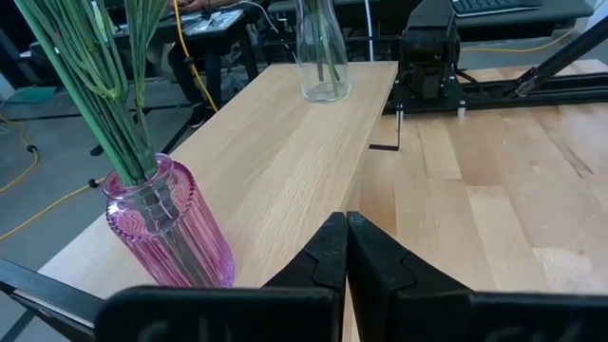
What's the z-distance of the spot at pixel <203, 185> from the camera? around 27.1cm
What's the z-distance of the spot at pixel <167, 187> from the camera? around 15.6cm
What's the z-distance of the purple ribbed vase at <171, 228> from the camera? around 15.6cm
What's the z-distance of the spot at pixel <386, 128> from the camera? around 56.1cm
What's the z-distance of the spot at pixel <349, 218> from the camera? around 9.7cm
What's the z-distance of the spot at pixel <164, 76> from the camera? around 326.6cm
